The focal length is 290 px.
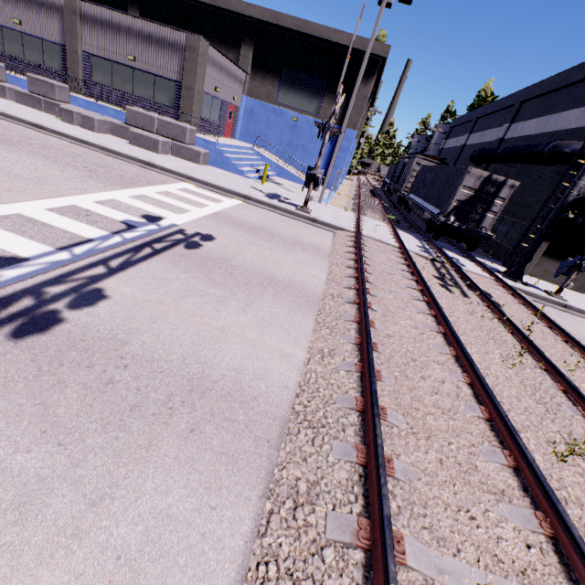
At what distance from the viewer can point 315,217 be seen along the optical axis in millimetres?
13719

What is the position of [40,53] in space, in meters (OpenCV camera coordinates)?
(-16.67, -15.82, 19.36)

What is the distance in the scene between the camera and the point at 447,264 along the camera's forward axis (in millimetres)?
13086

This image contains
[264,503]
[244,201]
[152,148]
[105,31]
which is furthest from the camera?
[105,31]

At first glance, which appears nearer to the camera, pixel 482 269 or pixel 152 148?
pixel 482 269

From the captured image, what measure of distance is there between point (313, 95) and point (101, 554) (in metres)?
28.9

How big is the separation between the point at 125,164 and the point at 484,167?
25.9 metres

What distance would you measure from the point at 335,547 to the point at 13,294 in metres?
5.23

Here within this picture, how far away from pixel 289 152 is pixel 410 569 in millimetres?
28149

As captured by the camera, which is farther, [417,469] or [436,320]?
[436,320]

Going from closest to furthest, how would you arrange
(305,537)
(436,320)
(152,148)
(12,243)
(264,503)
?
(305,537)
(264,503)
(12,243)
(436,320)
(152,148)

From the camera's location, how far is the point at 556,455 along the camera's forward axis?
13.3ft

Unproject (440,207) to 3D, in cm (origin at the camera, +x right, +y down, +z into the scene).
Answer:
(852, -494, 1689)

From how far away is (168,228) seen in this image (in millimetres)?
8172

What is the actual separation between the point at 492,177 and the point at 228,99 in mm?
19505

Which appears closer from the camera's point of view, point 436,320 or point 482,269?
point 436,320

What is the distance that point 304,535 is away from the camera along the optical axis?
8.39 ft

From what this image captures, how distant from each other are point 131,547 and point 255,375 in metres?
2.23

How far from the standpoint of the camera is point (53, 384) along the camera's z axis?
3.25 metres

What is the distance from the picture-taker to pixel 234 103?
24016mm

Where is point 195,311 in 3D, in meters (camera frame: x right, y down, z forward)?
(-1.72, 0.33, 5.16)

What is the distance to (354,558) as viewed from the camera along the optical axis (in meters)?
2.45

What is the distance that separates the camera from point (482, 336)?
7590mm
